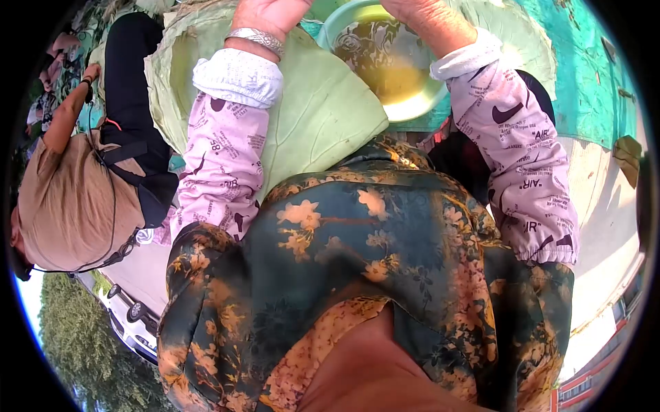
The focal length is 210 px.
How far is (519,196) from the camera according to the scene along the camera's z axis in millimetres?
145

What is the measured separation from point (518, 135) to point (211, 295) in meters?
0.30

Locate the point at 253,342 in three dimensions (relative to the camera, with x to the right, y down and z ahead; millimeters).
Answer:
(-54, 96, 116)

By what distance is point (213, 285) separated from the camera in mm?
137

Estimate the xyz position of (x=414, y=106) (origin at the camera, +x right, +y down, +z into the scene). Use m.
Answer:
(0.213, -0.250, 0.465)

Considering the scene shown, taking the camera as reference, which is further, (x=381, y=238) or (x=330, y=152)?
(x=330, y=152)

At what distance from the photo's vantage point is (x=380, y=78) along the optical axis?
0.51 m

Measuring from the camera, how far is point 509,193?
15.7cm

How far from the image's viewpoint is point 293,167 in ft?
0.98

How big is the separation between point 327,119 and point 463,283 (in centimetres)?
24.7

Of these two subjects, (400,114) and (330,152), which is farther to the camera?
(400,114)

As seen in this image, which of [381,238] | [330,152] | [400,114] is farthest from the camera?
[400,114]

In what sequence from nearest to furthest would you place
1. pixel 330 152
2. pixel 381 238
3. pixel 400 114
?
pixel 381 238 < pixel 330 152 < pixel 400 114

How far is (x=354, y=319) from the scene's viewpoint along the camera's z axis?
118mm

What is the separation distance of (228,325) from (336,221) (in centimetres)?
13.2

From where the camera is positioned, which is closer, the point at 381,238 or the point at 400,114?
the point at 381,238

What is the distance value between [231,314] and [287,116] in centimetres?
23.0

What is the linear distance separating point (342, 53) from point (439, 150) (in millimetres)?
387

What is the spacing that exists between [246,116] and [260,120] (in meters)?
0.02

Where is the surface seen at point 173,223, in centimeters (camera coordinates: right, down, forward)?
(-18.1, 2.2, 19.2)

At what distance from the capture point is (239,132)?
0.19 m

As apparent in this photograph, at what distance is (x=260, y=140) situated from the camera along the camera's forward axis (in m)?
0.23

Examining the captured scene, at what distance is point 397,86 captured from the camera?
0.50 meters
